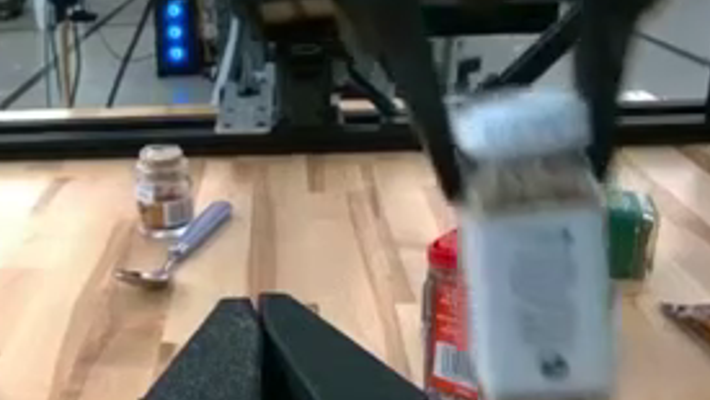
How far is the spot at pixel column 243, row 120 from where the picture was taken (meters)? roughly 0.788 meters
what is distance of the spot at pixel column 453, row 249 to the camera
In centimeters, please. roughly 38.4 centimeters
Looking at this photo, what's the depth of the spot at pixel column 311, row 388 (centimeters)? roughly 7.9 centimeters
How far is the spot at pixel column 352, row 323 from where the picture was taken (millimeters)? roughly 483 millimeters
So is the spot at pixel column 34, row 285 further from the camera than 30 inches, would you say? no
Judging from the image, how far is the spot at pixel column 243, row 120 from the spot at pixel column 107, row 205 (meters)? roughly 0.191 meters
